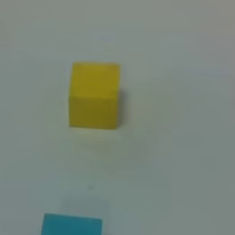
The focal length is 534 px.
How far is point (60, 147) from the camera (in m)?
0.44
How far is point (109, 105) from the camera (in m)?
0.43
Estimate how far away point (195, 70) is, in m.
0.50
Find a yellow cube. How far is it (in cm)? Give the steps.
Pixel: (93, 94)
Endpoints: (93, 128), (95, 62)
Size in pixels = √((95 - 93)² + (128 - 62)²) = 66 px
Real size ≈ 5.5 cm
Depth = focal length · real size / size in pixels = 534 · 5.5 / 66 = 44.5 cm
